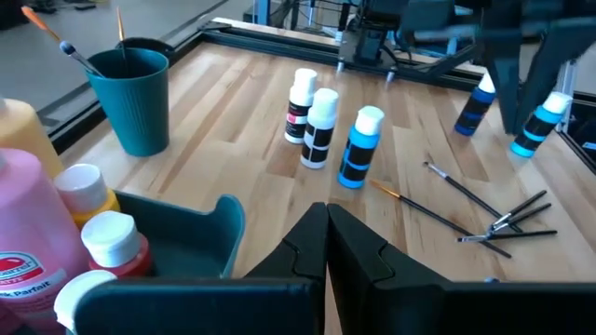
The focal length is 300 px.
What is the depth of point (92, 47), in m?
2.533
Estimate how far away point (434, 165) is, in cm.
42.9
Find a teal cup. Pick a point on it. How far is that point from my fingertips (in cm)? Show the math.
Where the fingertips would meet: at (327, 222), depth ≈ 11.0 cm
Teal cup: at (131, 91), depth ≈ 30.1 cm
Ahead = object depth - fingertip depth = 30.1 - 11.0 = 19.1 cm
Right of the fingertips ≈ -17.9 cm
Down from the fingertips ≈ -9.8 cm
Total distance = √(ahead² + right² + down²) = √(19.1² + (-17.9)² + (-9.8)²) = 28.0 cm
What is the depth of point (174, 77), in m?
0.528
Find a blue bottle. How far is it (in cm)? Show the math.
Pixel: (365, 130)
Opposite edges: (348, 142), (373, 151)
Apparent size = √((373 - 348)² + (151 - 142)²) = 27 px
True size ≈ 3.0 cm
Depth = focal length · true size / apparent size = 300 · 3.0 / 27 = 33.3 cm
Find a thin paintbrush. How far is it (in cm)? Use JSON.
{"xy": [375, 182], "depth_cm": 38.5}
